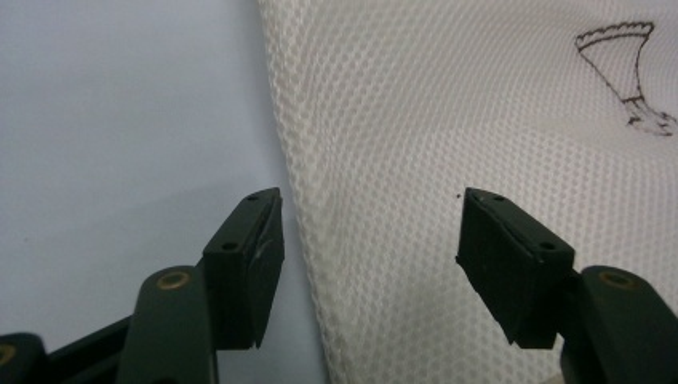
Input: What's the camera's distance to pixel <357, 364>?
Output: 0.100 m
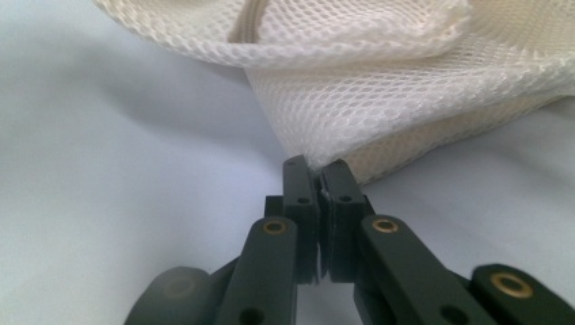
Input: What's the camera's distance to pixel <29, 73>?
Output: 0.185 m
